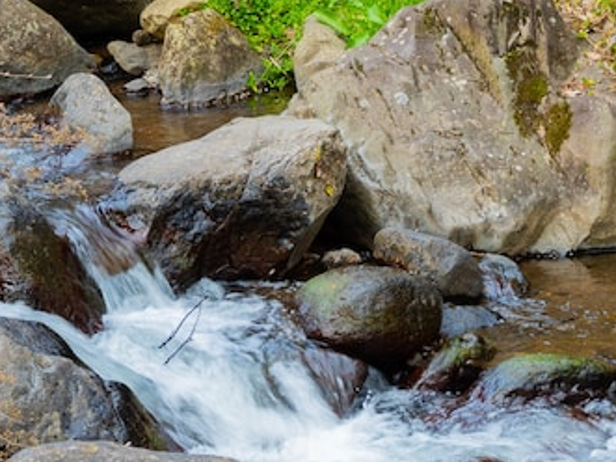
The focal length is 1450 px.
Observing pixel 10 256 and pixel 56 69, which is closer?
pixel 10 256

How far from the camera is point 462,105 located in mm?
8756

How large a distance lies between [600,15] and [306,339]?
3.41 m

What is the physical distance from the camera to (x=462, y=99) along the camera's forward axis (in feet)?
28.7

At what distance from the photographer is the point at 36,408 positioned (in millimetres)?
5621

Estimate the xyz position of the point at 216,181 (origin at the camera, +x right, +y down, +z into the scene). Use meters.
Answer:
(-0.50, -0.27, 8.03)

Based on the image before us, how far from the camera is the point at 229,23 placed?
11609 mm

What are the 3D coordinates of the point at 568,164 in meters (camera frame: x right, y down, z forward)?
(1.56, -0.40, 8.68)

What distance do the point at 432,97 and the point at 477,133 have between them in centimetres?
35

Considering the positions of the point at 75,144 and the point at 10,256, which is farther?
the point at 75,144

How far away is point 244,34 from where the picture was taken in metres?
11.7

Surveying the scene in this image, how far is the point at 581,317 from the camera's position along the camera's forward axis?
25.3 ft

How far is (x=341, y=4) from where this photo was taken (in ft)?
38.3

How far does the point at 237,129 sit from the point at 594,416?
9.68 ft

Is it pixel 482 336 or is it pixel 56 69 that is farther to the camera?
pixel 56 69

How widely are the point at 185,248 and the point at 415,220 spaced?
1.46 metres

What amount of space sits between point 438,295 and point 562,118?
182cm

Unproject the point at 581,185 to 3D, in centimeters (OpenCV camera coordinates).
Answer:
(163, -27, 864)

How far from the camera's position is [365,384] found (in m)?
7.08

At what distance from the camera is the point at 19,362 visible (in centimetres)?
564

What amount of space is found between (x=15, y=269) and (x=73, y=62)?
14.5ft
